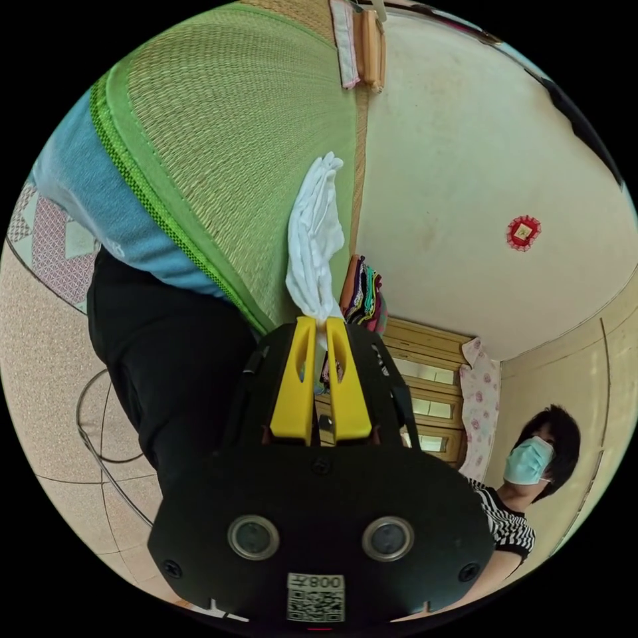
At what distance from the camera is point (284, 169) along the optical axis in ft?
0.805

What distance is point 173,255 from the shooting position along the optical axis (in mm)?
141

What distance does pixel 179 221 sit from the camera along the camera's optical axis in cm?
11.2

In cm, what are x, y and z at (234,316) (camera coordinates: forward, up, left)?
(24.3, 1.0, 12.0)

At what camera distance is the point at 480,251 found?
126.0 cm

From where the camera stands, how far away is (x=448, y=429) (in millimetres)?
2041

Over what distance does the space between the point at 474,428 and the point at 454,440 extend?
0.340 m

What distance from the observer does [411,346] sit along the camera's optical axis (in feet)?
8.345

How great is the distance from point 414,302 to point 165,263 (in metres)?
2.600

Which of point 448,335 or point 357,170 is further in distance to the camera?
point 448,335

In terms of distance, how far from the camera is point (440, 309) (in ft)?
7.363

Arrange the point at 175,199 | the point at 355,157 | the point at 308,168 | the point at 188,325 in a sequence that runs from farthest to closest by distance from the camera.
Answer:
the point at 355,157 > the point at 308,168 > the point at 188,325 > the point at 175,199

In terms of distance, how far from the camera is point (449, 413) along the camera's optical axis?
214.5 centimetres

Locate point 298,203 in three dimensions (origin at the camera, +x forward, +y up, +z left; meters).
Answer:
(0.315, 0.231, 0.043)

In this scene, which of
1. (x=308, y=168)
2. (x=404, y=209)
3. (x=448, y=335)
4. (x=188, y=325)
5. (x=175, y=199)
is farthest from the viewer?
(x=448, y=335)

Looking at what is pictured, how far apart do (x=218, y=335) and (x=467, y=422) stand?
3077 mm

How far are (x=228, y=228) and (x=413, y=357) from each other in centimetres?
278.4

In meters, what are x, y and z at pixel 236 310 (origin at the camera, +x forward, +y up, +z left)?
(0.248, 0.019, 0.119)

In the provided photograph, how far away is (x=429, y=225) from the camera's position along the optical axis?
1.291 meters

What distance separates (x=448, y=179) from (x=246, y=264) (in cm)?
150.8

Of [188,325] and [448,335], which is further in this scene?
[448,335]

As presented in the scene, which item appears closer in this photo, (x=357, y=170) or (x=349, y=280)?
(x=357, y=170)

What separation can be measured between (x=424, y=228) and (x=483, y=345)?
8.578ft
